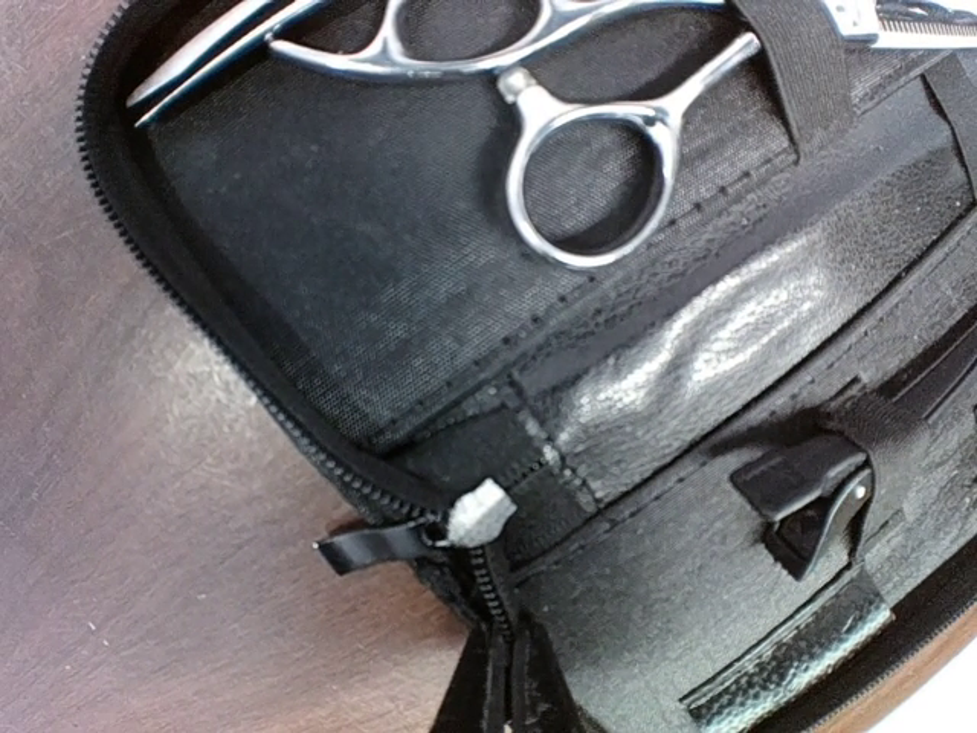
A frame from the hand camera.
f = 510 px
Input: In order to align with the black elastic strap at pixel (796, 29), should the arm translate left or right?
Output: right
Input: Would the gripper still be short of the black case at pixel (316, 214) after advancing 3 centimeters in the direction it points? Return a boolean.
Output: False
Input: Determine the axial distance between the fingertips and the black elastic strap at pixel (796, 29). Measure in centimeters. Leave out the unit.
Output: 1.9
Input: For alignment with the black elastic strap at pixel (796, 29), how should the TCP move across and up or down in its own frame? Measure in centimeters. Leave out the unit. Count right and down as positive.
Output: [4.8, -11.5]
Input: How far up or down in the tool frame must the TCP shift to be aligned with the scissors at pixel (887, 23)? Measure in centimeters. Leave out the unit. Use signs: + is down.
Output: -12.5
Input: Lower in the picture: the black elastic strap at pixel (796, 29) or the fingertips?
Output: The fingertips
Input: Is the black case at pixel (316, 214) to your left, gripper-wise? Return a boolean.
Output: True
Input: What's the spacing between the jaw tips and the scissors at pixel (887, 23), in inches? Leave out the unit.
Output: 5.9
